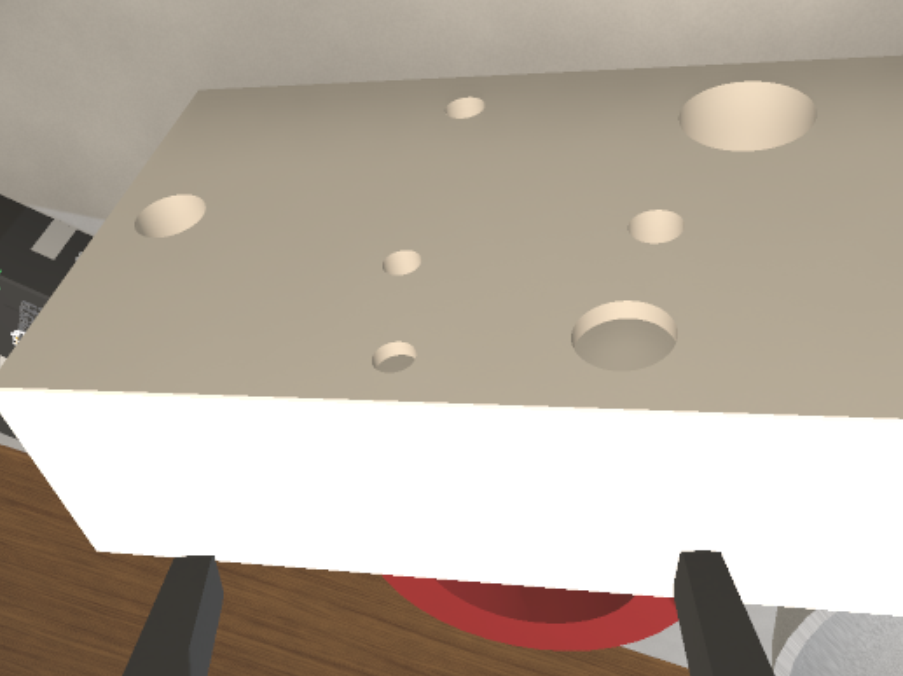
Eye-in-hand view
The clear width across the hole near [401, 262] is 0.008 meters.
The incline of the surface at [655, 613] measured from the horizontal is 0 degrees.
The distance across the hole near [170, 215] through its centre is 0.017 meters.
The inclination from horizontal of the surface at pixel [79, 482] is 0 degrees.
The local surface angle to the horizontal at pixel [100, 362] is 90 degrees.
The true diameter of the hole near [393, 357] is 0.009 meters.
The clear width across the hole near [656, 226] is 0.011 meters.
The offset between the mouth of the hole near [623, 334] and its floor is 0.004 meters.
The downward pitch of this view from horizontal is 46 degrees.
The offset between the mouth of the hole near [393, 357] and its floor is 0.003 meters.
